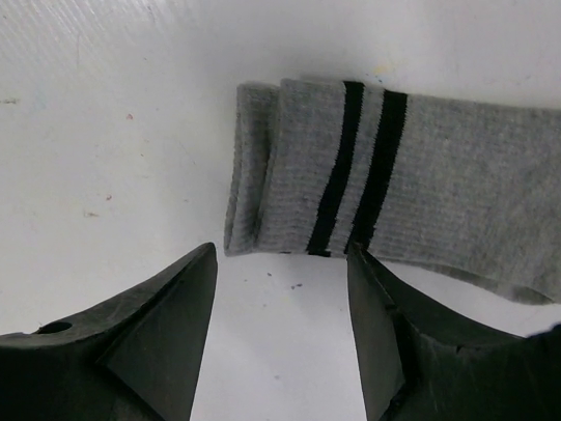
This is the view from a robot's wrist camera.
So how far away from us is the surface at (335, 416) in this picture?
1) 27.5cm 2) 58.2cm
1
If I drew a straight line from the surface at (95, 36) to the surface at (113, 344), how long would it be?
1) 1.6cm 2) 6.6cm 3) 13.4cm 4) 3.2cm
3
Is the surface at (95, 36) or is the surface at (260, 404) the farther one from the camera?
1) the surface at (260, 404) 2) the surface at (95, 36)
1
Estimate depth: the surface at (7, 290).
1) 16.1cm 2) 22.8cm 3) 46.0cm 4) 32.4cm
2
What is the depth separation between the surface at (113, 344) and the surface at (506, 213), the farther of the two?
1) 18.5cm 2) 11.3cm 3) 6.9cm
2
